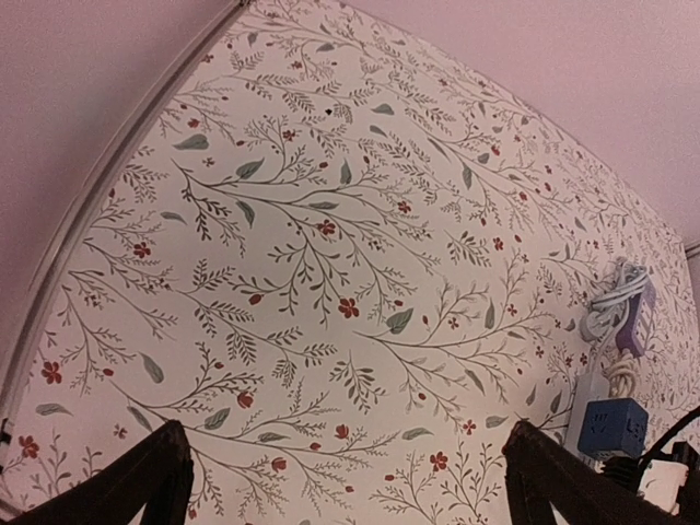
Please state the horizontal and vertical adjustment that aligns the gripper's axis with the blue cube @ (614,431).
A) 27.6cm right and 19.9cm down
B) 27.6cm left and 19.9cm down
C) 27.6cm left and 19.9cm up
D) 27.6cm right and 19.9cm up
A
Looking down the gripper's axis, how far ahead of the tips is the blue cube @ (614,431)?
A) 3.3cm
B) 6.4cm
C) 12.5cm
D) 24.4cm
C
